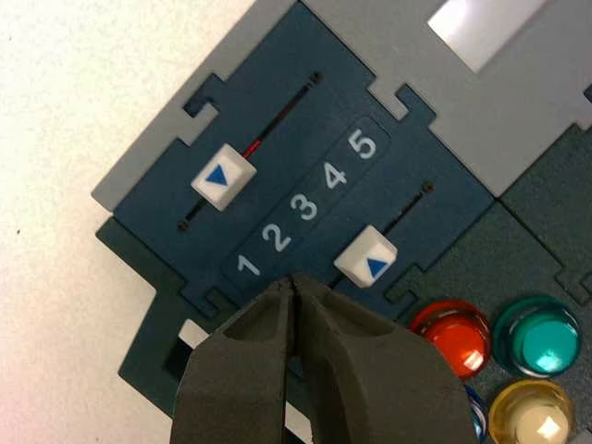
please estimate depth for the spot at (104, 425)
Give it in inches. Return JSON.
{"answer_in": 9.4}

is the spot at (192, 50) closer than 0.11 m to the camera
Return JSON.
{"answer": false}

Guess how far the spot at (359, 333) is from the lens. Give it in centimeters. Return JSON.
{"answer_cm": 9.4}

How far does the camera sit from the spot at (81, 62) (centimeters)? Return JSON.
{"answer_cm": 20.9}

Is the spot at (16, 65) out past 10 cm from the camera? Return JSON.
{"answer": true}

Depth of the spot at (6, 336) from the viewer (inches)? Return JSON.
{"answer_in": 8.9}

